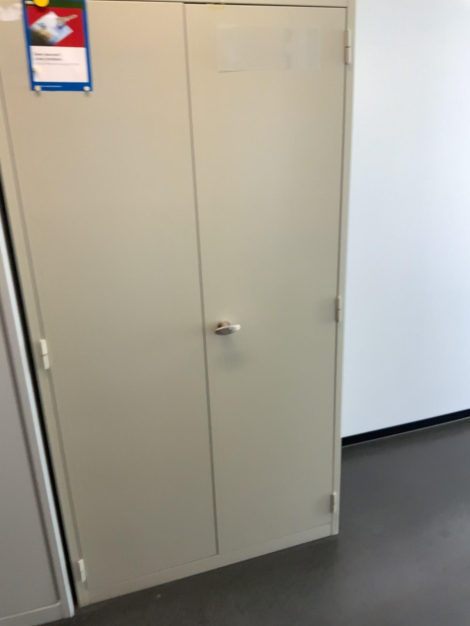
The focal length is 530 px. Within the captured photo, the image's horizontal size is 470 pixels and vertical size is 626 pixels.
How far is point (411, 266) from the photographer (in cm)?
245

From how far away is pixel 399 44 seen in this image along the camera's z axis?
210 cm

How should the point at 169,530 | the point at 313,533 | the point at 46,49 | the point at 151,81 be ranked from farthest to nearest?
the point at 313,533 → the point at 169,530 → the point at 151,81 → the point at 46,49

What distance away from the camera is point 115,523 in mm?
1775

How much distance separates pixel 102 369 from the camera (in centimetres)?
159

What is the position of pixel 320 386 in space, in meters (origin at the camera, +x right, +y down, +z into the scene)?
(0.31, 0.28, 1.86)

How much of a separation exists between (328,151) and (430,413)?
174 centimetres

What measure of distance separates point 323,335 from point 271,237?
402 millimetres

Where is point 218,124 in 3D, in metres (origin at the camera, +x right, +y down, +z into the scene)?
(-0.05, -0.51, 1.47)

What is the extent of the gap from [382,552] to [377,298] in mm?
1077

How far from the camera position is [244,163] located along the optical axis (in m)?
1.53

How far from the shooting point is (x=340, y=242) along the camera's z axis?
1.70 meters

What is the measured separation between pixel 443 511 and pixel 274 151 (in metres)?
1.63

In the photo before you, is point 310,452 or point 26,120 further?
point 310,452

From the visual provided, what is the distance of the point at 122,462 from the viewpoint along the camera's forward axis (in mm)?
1711

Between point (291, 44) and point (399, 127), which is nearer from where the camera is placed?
point (291, 44)

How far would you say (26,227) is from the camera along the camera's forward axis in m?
1.40

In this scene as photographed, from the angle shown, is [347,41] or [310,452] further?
[310,452]

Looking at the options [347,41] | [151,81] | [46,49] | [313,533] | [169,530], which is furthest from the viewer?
[313,533]

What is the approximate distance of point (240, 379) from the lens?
176cm

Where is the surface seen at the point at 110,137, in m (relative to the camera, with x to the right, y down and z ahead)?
(-0.33, -0.45, 1.39)

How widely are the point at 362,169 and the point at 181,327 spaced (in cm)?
111

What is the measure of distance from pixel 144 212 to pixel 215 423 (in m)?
0.75
